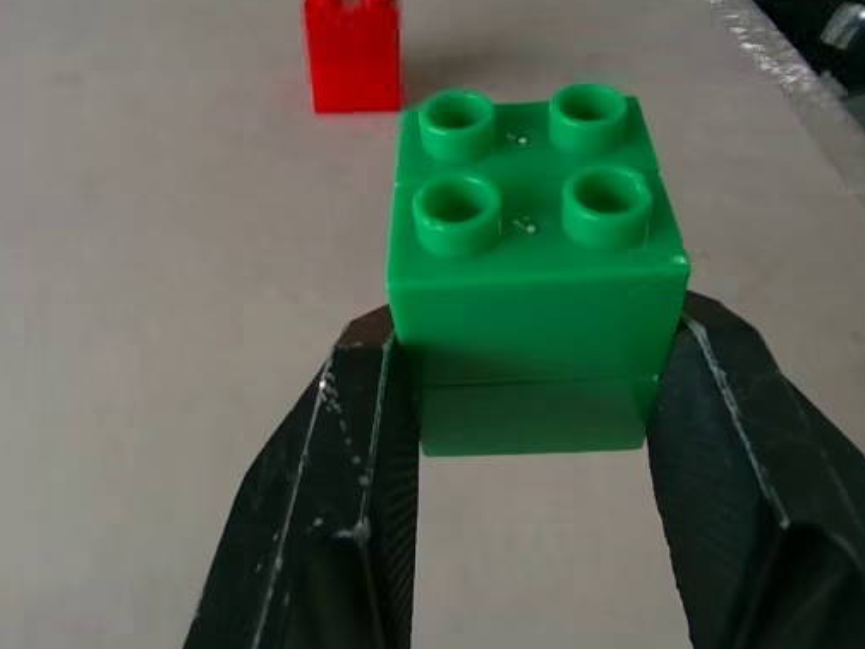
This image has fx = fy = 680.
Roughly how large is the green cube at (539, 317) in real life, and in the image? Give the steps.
Actual span ≈ 4.8 cm
Edge pixels: (531, 103), (545, 448)
Span in the image = √((545 - 531)² + (448 - 103)²) = 345 px
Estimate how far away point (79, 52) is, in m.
0.256
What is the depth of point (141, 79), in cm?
24.4
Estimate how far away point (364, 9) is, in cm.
21.4
